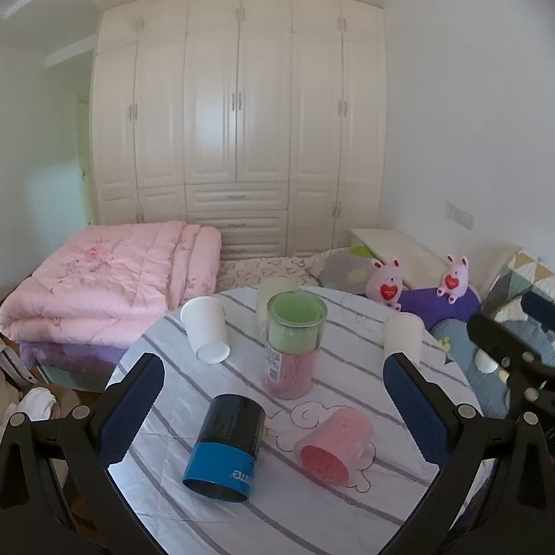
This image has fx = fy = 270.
Measure the white paper cup located at <207, 326> for me, longest side. Give it in millimetres. Format: JSON
=> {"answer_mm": 104}
Which of the pink quilt located at <114, 288> and the pink cup located at <335, 439> is at the greater distance from the camera? Format: JSON
=> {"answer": "pink quilt"}
Give me the range from the camera to the black-and-blue cup located at <225, 447>. Give it in millimetres. Format: JSON
=> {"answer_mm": 201}
